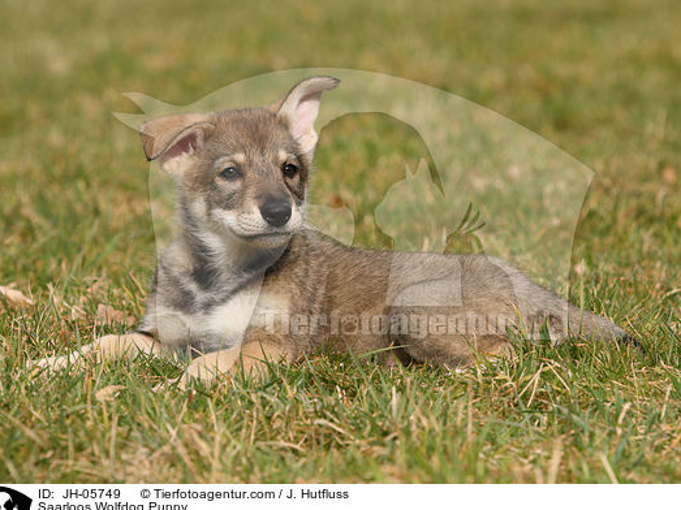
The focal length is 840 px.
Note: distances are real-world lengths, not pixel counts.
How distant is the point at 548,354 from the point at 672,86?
6.30 m

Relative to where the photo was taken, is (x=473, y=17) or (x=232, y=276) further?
(x=473, y=17)

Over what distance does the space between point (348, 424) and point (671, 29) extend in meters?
9.55

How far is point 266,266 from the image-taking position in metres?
3.87

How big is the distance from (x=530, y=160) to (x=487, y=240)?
1.60 meters

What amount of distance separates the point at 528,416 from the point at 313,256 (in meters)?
1.40

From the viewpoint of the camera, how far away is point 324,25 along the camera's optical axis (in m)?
11.7

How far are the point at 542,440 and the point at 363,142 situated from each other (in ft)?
14.3

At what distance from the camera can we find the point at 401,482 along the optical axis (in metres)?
2.74

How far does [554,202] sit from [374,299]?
2.19m

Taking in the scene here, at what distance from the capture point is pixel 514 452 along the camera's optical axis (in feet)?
9.57

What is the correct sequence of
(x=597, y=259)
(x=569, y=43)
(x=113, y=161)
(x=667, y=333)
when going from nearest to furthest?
(x=667, y=333) < (x=597, y=259) < (x=113, y=161) < (x=569, y=43)

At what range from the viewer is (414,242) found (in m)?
5.10

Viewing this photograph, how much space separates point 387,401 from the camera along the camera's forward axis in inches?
123

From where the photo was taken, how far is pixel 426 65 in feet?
31.2

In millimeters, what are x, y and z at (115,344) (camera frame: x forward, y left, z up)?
(3768, 998, -395)

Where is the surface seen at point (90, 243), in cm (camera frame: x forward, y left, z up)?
(519, 153, 7)

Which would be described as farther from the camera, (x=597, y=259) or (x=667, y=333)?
(x=597, y=259)

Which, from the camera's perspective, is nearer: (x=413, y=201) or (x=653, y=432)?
(x=653, y=432)

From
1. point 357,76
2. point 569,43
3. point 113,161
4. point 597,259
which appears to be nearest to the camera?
point 597,259

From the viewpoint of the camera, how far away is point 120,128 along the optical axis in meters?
7.74

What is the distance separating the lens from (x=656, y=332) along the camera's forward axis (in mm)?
3731

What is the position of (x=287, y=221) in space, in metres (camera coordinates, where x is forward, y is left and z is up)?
(3.56, 0.22, 0.14)
